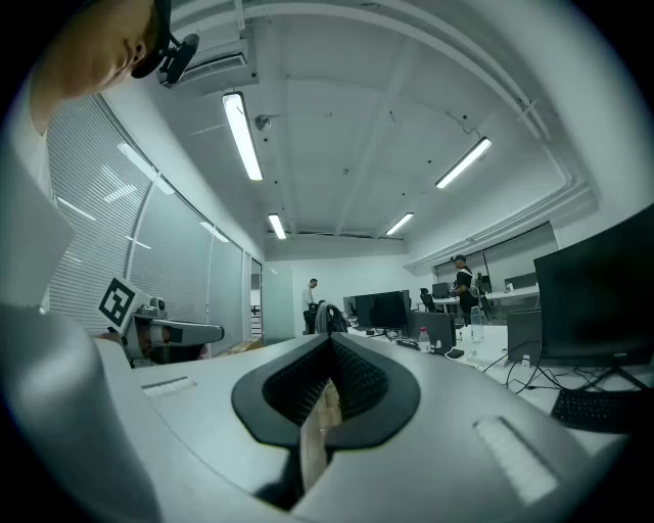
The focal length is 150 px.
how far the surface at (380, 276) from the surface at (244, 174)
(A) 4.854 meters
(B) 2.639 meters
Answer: A
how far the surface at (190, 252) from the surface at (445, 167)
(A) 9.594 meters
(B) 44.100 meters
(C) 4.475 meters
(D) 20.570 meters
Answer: C
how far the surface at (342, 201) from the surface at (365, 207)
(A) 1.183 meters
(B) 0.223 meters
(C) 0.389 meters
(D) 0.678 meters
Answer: D
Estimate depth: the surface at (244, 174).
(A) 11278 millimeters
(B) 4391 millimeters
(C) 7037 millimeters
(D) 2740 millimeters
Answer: D
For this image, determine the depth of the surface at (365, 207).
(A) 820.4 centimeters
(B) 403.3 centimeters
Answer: B
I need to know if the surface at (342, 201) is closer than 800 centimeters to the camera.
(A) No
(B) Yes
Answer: B
